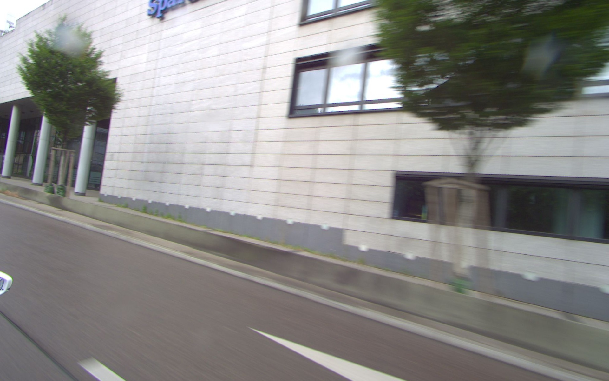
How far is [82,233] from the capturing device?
7.74 metres

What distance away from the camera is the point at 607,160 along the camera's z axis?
7.44m

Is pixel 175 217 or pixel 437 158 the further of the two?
pixel 175 217

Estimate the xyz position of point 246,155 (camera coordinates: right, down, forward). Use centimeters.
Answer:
(-251, -178, 1334)

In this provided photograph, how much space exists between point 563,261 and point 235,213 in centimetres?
1096

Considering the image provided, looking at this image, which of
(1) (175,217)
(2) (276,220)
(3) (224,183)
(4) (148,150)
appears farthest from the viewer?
(4) (148,150)

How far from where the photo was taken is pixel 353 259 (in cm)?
1044

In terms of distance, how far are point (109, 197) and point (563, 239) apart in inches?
832

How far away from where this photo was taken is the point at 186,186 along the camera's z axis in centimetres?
1523

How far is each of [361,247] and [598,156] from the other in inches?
253

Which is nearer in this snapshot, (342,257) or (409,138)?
(409,138)

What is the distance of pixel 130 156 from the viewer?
18.0 meters

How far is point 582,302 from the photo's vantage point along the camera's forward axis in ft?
24.3

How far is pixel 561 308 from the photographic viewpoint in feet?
24.8

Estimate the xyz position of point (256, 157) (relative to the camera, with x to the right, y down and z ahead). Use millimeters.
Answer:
(-2052, -1689, 13071)

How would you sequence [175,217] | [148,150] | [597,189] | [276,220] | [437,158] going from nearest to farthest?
[597,189]
[437,158]
[276,220]
[175,217]
[148,150]

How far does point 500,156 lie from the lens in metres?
8.60

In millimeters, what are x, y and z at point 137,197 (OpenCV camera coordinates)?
(-9249, -68, 17223)

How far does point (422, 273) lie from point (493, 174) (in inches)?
130

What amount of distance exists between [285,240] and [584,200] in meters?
8.92

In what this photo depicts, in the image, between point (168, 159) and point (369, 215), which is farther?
point (168, 159)

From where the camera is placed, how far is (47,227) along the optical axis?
313 inches

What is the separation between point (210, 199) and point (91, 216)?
509cm
